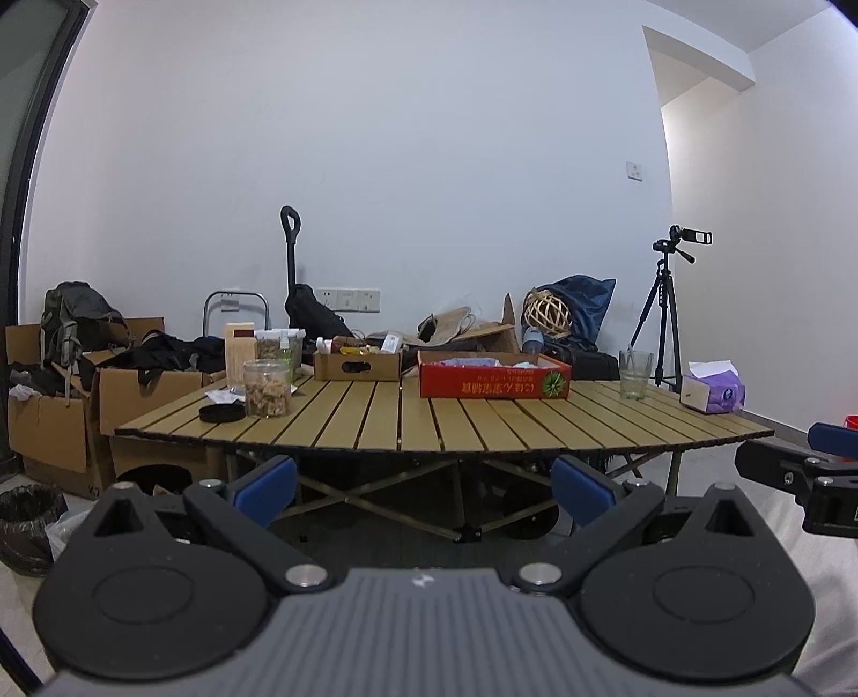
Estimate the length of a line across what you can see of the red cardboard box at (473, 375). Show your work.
Physical size: about 32.9 cm
Edge pixels: (419, 375), (571, 375)
Size in the image = 571 - 419 = 152 px
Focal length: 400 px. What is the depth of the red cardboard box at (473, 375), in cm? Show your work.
Distance = focal length * physical size / size in the image = 400 * 32.9 / 152 = 86.6 cm
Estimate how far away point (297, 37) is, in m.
1.35
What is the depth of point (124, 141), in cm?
132.8
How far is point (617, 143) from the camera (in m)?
1.55
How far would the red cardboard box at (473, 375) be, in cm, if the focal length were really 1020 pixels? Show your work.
Distance = focal length * physical size / size in the image = 1020 * 32.9 / 152 = 220.8 cm
